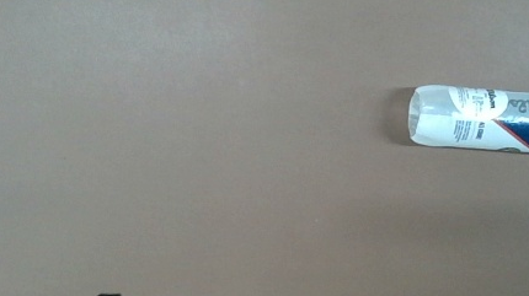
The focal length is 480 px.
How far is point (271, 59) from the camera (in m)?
0.62
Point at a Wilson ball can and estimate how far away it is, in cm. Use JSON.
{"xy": [447, 116], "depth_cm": 55.7}
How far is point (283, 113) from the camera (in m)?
0.63
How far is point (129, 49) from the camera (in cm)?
62.9
